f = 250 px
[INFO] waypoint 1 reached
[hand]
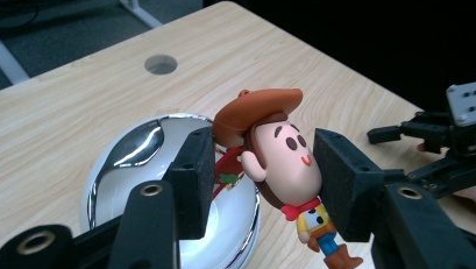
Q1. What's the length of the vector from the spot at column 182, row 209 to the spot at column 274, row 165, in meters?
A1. 0.038

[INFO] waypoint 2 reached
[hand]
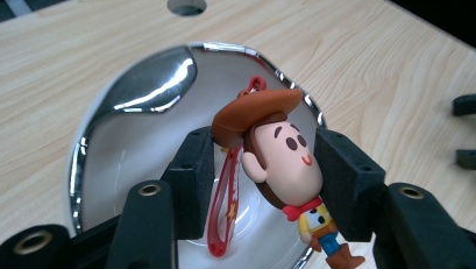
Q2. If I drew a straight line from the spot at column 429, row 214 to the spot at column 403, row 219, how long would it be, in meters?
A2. 0.007

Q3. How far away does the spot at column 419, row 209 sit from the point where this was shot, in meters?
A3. 0.062

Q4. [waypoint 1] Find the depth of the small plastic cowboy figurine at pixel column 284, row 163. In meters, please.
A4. 0.095

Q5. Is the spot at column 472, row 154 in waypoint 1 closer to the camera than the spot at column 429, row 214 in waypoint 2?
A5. nope

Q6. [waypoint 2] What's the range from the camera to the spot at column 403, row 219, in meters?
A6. 0.059

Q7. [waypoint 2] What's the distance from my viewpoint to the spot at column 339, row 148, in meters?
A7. 0.086

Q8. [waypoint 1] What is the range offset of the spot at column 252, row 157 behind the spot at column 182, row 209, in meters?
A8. 0.026

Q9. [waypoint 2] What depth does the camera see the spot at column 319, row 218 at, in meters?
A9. 0.091

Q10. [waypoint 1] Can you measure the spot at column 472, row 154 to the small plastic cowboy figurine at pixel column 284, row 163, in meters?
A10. 0.333

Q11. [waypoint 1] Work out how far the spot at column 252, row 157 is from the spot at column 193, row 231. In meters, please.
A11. 0.037

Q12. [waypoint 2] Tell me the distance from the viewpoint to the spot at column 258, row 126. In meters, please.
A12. 0.105

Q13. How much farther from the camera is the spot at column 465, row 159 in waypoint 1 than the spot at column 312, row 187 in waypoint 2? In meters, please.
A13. 0.214

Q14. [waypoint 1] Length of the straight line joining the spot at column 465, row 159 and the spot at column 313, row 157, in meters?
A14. 0.322

